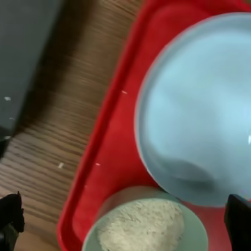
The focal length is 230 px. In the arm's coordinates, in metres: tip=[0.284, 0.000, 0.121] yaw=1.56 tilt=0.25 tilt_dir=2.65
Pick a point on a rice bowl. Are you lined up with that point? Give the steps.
Rice bowl: at (142, 224)
Where the gripper would land: (108, 130)
Offset right in the picture ≈ 0.035 m
Offset up in the picture ≈ -0.105 m
Picture right, in the arm's axes = (cos(yaw), sin(yaw)) = (cos(1.56), sin(1.56)) = (0.011, 1.000)
Picture up, in the arm's axes = (-sin(yaw), cos(yaw)) = (-1.000, 0.011)
Move = offset right × picture right + offset up × picture up = 0.035 × (0.011, 1.000) + (-0.105) × (-1.000, 0.011) = (0.105, 0.034) m
Target = tip + move = (0.284, 0.000) + (0.105, 0.034) = (0.389, 0.034) m
Length of the move = √(0.105² + 0.034²) = 0.110 m
Lined up (within 0.02 m)? 0.110 ≥ 0.02, so no
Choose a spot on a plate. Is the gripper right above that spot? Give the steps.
Plate: at (229, 104)
Where the gripper would land: (108, 130)
Offset right in the picture ≈ 0.124 m
Offset up in the picture ≈ 0.023 m
Picture right, in the arm's axes = (cos(yaw), sin(yaw)) = (cos(1.56), sin(1.56)) = (0.011, 1.000)
Picture up, in the arm's axes = (-sin(yaw), cos(yaw)) = (-1.000, 0.011)
Move = offset right × picture right + offset up × picture up = 0.124 × (0.011, 1.000) + 0.023 × (-1.000, 0.011) = (-0.022, 0.124) m
Target = tip + move = (0.284, 0.000) + (-0.022, 0.124) = (0.262, 0.124) m
Length of the move = √((-0.022)² + 0.124²) = 0.126 m
Lined up (within 0.02 m)? 0.126 ≥ 0.02, so no
